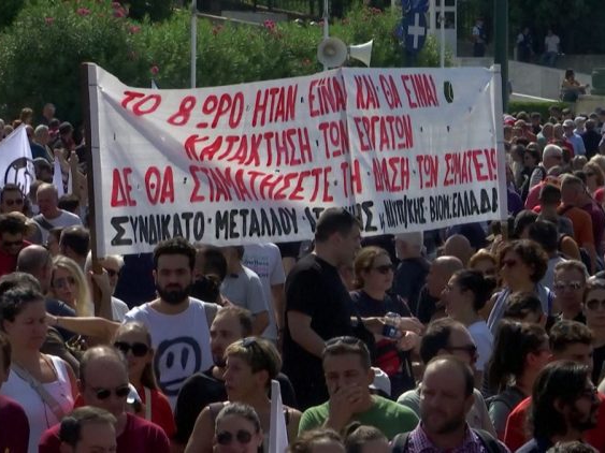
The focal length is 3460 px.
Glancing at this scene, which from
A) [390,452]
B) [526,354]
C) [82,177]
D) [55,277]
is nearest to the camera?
[390,452]

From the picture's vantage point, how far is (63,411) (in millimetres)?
14196

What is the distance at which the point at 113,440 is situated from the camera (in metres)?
11.7

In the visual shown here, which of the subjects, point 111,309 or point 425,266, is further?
point 425,266

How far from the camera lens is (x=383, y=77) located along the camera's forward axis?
21.3 metres

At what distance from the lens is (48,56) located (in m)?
54.6

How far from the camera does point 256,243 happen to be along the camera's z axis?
19.2m

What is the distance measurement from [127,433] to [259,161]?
6.90 m

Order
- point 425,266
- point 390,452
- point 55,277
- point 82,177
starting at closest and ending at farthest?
1. point 390,452
2. point 55,277
3. point 425,266
4. point 82,177

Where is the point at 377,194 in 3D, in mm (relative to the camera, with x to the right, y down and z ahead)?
(450, -190, 20734)

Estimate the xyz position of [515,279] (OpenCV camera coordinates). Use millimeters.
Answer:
(1161, 290, 18889)

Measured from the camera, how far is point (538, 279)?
19045 millimetres

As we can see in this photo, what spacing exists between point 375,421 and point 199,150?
5957 millimetres

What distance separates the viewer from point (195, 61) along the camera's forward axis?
163 feet

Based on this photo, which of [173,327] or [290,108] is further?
[290,108]

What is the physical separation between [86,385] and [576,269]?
19.5ft

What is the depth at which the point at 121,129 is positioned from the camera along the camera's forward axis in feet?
61.0

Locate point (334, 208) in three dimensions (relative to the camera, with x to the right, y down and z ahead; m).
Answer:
(0.15, -0.08, 16.59)

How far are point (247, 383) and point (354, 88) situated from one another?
7.12 metres

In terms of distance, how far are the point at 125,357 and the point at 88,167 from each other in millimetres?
4457

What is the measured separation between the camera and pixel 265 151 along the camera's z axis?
19.8 meters

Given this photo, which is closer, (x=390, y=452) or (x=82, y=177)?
(x=390, y=452)

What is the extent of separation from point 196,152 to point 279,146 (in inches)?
32.1
